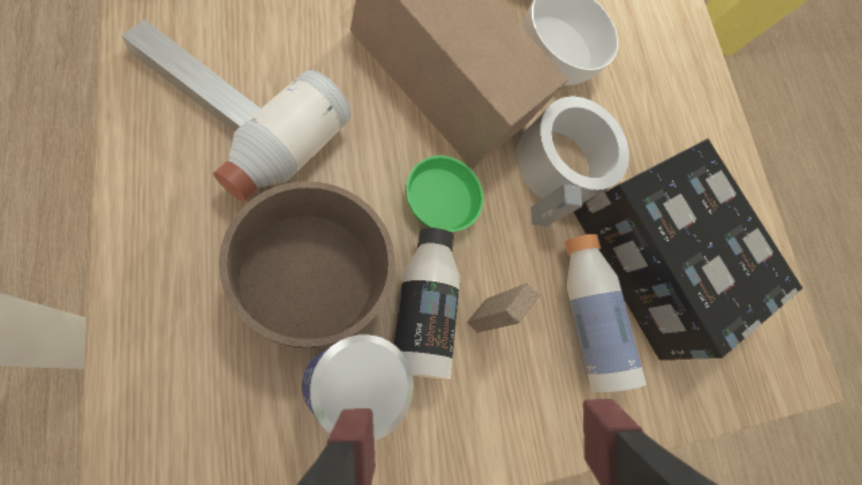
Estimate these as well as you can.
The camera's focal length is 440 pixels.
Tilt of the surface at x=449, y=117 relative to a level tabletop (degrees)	90
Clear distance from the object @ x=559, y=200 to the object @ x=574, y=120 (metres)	0.009
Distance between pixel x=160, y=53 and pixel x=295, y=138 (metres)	0.136
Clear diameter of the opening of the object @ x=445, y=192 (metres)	0.069
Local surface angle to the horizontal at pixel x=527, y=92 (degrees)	0
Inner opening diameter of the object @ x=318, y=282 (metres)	0.107
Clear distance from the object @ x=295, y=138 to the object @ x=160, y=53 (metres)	0.006
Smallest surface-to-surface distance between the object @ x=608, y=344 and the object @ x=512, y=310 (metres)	0.069
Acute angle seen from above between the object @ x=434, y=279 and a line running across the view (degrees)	83
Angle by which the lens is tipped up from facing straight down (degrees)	24
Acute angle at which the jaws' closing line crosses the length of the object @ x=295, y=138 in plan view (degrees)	52
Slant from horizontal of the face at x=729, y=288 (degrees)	0
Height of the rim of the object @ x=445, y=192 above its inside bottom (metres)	0.014
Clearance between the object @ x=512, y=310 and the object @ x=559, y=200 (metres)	0.093
